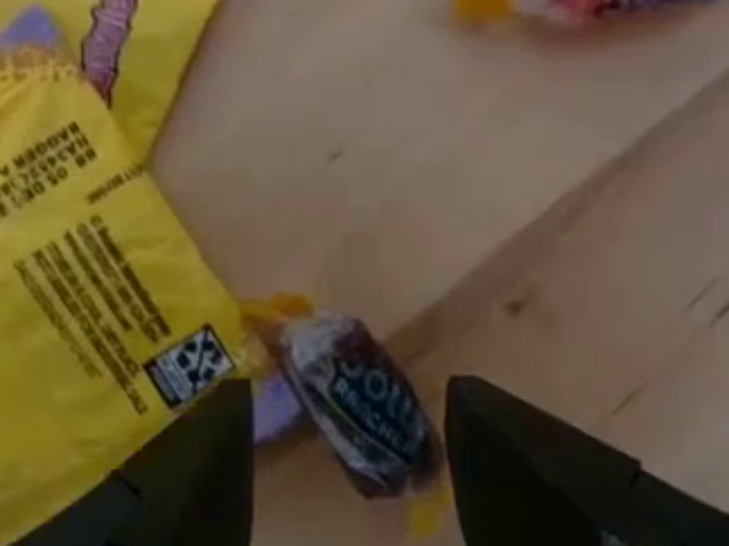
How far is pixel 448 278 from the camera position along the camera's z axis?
126 millimetres

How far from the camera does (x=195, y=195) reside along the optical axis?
0.121 meters

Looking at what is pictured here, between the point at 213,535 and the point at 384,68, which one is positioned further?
the point at 384,68

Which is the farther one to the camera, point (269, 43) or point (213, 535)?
point (269, 43)

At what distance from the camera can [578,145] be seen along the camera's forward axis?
127 mm

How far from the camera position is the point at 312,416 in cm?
11.4

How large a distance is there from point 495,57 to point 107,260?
7.2 centimetres

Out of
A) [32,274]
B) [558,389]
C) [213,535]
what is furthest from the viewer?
[558,389]

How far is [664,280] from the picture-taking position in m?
0.129

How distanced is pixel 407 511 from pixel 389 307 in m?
0.035

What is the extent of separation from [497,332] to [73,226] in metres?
0.071

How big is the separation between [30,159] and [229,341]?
4.2 centimetres

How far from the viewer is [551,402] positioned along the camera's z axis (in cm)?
12.7

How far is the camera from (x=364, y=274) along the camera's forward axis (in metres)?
0.124

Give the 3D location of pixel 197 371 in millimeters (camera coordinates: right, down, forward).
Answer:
(-27, 16, 115)

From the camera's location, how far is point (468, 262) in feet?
0.413

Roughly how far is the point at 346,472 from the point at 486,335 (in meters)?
0.033

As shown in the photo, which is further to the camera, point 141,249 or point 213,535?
point 141,249

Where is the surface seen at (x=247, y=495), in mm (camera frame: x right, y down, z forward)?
(-15, 28, 91)

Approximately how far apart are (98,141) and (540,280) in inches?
2.98

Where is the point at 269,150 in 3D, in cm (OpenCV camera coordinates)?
(-1.6, -2.1, 12.2)

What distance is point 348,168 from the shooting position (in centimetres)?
12.4

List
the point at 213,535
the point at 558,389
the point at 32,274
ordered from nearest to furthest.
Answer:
the point at 213,535 < the point at 32,274 < the point at 558,389
